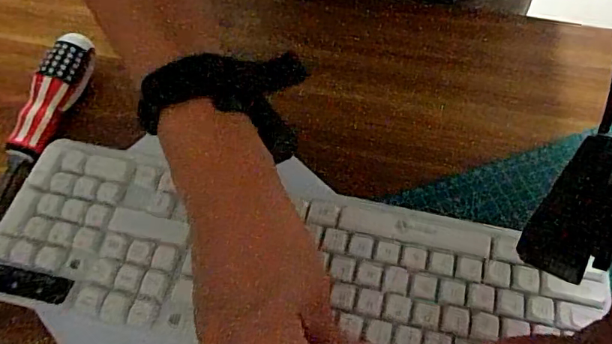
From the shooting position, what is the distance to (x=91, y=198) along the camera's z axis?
0.354 m

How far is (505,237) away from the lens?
1.004ft

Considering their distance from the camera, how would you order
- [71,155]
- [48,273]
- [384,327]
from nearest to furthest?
[384,327], [48,273], [71,155]

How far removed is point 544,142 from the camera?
0.356m

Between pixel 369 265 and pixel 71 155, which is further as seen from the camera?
pixel 71 155

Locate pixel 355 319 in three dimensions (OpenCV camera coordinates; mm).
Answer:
(33, 96, 290)

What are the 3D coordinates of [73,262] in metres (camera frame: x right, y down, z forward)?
(-0.162, 0.064, 0.332)

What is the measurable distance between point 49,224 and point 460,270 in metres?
0.295

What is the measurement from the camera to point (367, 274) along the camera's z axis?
1.005ft

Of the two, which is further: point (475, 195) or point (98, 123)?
point (98, 123)

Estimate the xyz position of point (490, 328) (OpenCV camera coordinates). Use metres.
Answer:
(0.117, 0.099, 0.277)

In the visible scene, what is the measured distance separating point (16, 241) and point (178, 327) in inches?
5.44

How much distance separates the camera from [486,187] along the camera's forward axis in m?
0.344

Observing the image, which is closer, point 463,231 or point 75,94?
point 463,231

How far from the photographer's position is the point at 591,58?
373 mm

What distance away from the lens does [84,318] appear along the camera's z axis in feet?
1.022

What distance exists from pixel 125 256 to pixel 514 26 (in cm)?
38.0

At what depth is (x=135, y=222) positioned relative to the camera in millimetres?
342

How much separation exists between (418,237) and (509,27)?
229 millimetres

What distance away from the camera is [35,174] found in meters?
0.371

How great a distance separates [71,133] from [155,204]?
0.112 m

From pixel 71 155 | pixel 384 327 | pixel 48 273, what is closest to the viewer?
pixel 384 327
